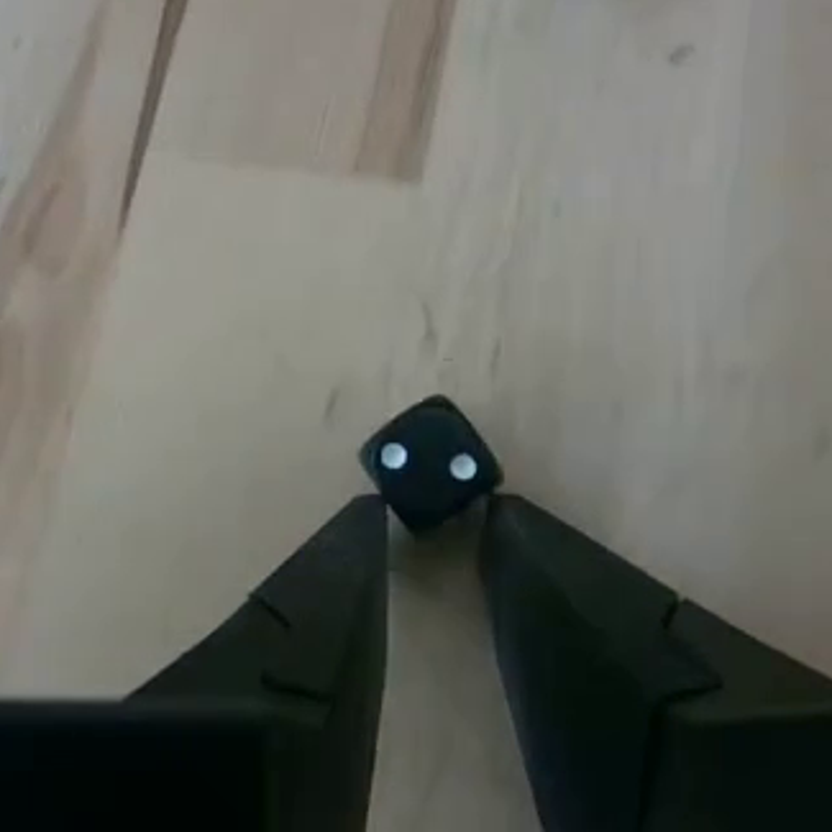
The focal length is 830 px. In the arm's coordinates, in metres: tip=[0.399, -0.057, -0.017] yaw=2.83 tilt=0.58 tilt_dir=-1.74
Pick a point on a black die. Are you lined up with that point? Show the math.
Black die: pixel (426, 456)
Going straight down, the gripper lands at: (444, 523)
Offset right in the picture: about -0.002 m
Offset up in the picture: about 0.008 m
Picture right, in the arm's axes = (cos(yaw), sin(yaw)) = (cos(2.83), sin(2.83)) = (-0.952, 0.307)
Picture up, in the arm's axes = (-sin(yaw), cos(yaw)) = (-0.307, -0.952)
Move = offset right * picture right + offset up * picture up = -0.002 * (-0.952, 0.307) + 0.008 * (-0.307, -0.952) = (-0.001, -0.008) m
New position = tip + move = (0.399, -0.057) + (-0.001, -0.008) = (0.398, -0.065) m
Length of the move = sqrt((-0.001)^2 + (-0.008)^2) = 0.008 m
Lined up (within 0.02 m)? 0.008 < 0.02, so yes
